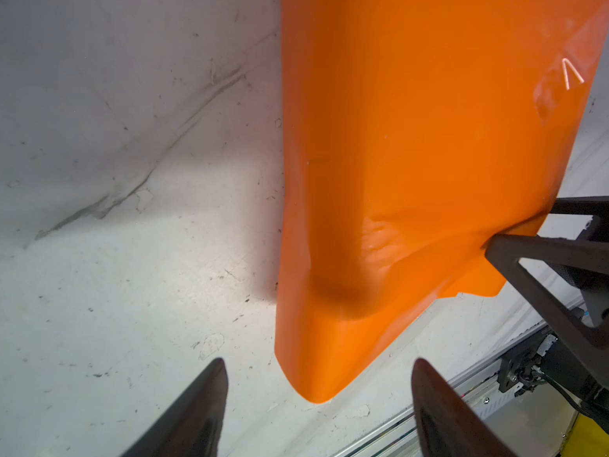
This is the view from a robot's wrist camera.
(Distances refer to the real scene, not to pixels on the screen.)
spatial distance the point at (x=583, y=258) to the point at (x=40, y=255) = 9.8 in.
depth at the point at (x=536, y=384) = 16.1 in.
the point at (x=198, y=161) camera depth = 5.4 in.
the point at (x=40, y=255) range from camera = 5.0 in.
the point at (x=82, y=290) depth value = 5.4 in.
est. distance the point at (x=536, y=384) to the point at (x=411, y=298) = 18.8 in.
